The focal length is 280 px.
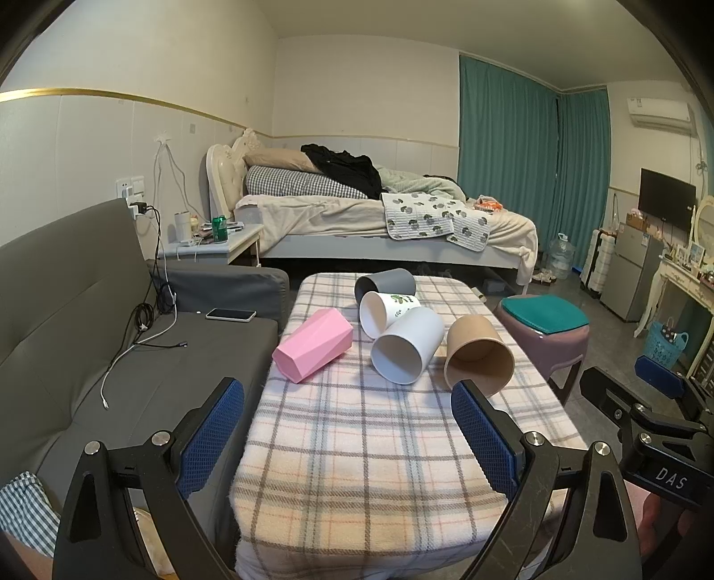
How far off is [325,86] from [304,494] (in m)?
3.25

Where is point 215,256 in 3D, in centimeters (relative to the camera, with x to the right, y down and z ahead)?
(-53.4, -20.1, 102.2)

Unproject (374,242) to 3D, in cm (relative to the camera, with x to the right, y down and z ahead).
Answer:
(16.0, -35.9, 153.2)

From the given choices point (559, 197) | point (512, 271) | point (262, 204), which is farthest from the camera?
point (559, 197)

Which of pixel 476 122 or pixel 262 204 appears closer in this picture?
pixel 262 204

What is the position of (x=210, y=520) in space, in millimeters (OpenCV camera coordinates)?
(-213, 336, 290)

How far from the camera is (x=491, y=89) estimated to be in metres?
2.18

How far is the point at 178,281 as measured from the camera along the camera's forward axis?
83.2 centimetres

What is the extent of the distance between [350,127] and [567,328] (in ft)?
9.21

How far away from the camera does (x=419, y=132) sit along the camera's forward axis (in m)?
2.49

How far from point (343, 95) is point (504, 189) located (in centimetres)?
217.6

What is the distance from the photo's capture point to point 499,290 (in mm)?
1841

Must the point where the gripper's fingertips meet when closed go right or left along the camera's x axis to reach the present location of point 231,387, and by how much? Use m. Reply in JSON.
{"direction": "left", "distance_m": 0.044}

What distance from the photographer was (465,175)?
2709 mm

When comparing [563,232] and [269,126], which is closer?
[269,126]

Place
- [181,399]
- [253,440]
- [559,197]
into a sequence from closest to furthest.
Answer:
[253,440] → [181,399] → [559,197]

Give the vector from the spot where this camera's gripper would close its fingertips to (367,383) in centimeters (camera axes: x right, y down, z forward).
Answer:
(2.6, 6.3, 20.3)

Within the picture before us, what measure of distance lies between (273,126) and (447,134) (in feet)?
6.30

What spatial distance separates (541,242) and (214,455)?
4053 mm

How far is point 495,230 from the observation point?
4.871ft

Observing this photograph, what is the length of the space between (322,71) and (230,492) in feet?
10.97

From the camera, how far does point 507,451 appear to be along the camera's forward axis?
6.1 cm

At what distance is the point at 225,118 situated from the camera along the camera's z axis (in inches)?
56.41

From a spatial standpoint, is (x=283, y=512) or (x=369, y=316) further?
(x=369, y=316)

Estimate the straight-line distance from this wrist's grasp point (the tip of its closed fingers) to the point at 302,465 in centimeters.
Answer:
15.5

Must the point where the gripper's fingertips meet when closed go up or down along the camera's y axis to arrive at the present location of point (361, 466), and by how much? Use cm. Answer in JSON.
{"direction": "down", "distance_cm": 11.7}

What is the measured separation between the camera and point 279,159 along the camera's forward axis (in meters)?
1.66
